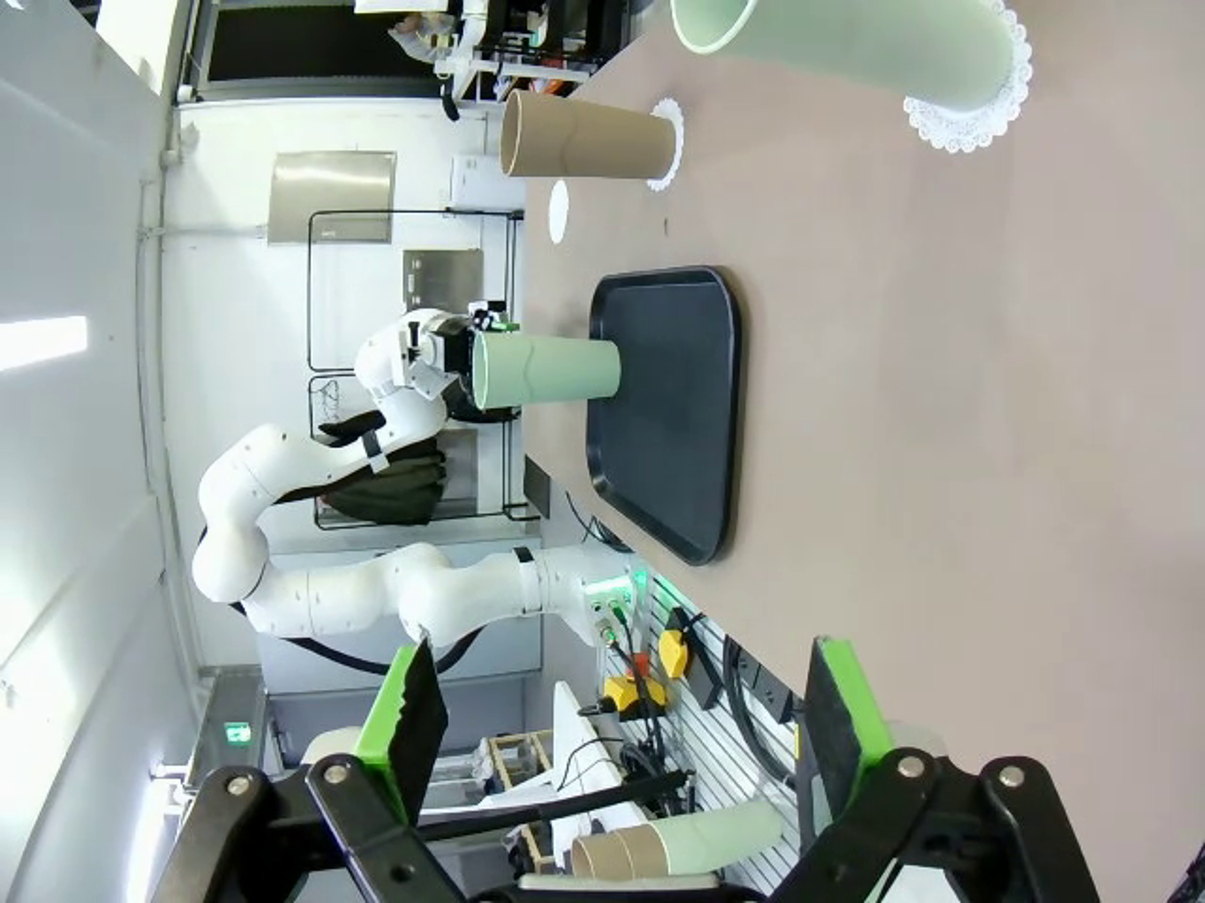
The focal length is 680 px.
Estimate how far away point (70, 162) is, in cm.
216.1
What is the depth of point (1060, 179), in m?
0.247
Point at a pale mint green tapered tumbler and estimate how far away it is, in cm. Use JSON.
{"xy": [520, 367], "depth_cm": 71.5}
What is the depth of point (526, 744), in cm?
384.5
